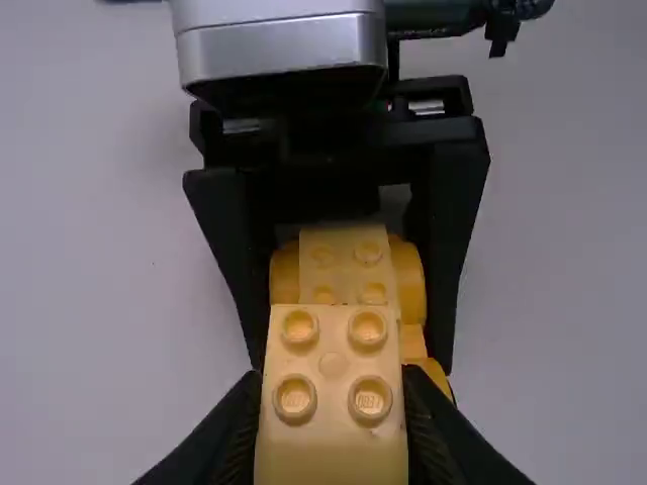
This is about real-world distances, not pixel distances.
1. Distance from the spot at (61, 258) to the spot at (604, 78)?
Around 34.9 centimetres.
2. Please determine how far apart the spot at (248, 215) and the spot at (580, 308) are.
Around 14.2 centimetres.
3. What's the camera's distance to the spot at (262, 227)?
Around 15.4 centimetres.
